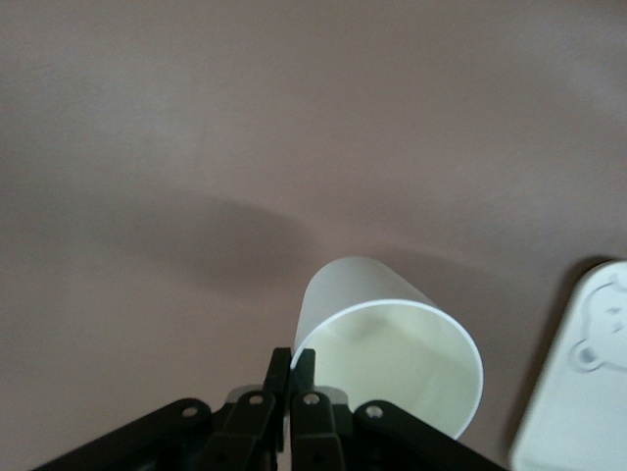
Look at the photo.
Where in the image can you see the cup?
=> (392, 339)
